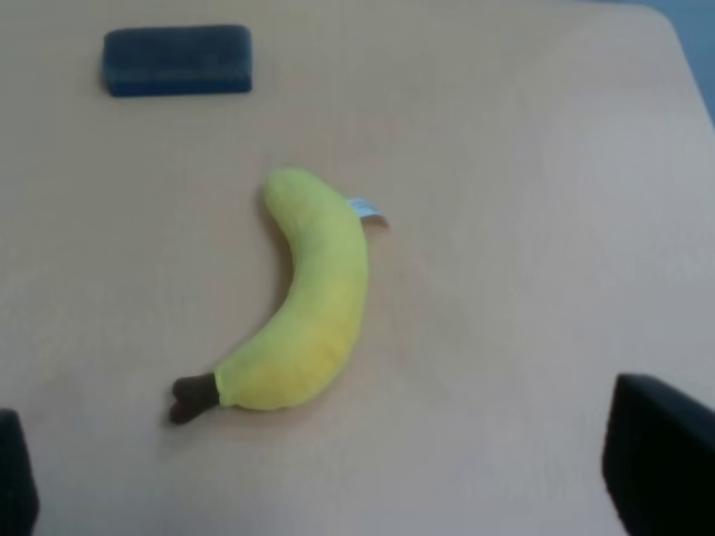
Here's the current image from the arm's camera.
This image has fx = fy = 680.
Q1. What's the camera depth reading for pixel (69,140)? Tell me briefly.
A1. Approximately 492 millimetres.

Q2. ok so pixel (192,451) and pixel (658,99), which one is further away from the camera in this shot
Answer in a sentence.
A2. Pixel (658,99) is further.

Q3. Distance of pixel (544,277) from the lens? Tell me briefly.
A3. Estimated at 449 millimetres.

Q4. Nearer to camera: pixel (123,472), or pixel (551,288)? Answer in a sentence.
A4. Pixel (123,472) is nearer the lens.

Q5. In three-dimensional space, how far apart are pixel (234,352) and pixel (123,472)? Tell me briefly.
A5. approx 88 millimetres

